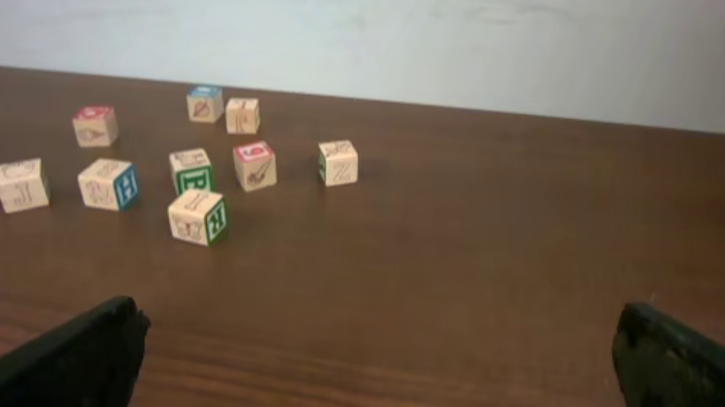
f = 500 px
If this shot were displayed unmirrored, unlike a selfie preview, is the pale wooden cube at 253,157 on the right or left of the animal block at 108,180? Right.
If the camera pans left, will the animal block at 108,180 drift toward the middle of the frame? Yes.
